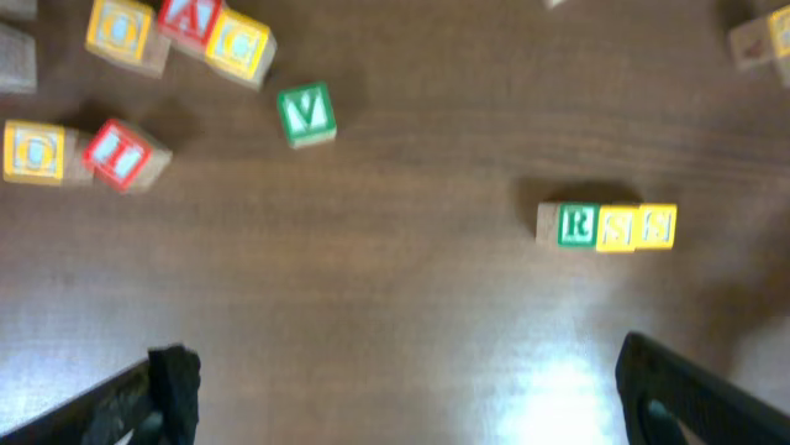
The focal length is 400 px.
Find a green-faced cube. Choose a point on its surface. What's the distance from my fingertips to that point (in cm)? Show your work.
Where the fingertips would meet: at (391, 365), depth ≈ 9.5 cm
Green-faced cube: at (303, 103), depth ≈ 24.6 cm
Forward = object depth - fingertip depth = 24.6 - 9.5 = 15.1 cm
Right of the fingertips ≈ -5.6 cm
Down from the fingertips ≈ -10.7 cm
Total distance = √(forward² + right² + down²) = √(15.1² + (-5.6)² + (-10.7)²) = 19.3 cm
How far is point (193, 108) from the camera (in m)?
0.267
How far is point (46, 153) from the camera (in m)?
0.231
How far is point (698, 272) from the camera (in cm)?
32.9
